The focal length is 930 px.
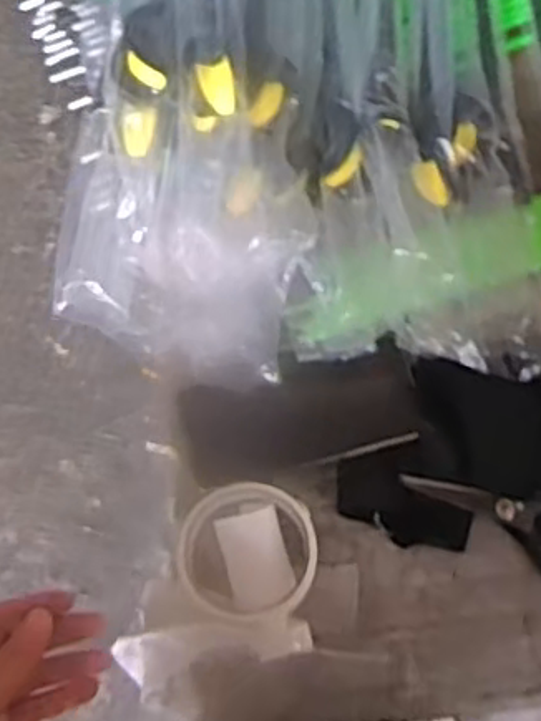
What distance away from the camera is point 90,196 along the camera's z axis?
23.94 inches

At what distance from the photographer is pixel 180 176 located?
1.984 feet

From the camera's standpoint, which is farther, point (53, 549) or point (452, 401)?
point (53, 549)

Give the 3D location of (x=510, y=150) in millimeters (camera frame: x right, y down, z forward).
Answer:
(171, -151, 662)

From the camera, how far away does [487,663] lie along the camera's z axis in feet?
1.93

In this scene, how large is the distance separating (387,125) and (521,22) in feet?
0.62

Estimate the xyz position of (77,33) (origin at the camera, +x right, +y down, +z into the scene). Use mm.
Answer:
(-146, -246, 697)

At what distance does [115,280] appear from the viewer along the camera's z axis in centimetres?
61.2

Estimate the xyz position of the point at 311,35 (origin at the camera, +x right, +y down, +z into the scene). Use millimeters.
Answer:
(29, -228, 648)

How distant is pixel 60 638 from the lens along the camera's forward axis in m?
0.49

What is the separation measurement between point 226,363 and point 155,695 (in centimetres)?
21.0

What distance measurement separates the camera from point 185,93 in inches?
23.33

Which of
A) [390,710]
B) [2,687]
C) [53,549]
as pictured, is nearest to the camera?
[2,687]

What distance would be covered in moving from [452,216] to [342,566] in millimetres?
246

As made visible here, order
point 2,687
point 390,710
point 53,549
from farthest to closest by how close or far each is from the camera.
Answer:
1. point 53,549
2. point 390,710
3. point 2,687

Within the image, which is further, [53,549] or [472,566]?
[53,549]

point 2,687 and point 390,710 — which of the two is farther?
point 390,710

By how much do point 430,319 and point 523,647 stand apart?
0.710 ft

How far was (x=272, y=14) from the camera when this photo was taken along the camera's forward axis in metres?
0.66

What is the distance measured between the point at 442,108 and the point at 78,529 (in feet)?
2.95

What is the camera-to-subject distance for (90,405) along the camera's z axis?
4.594 feet

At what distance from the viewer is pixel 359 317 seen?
605 millimetres

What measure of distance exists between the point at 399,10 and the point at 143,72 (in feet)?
0.64
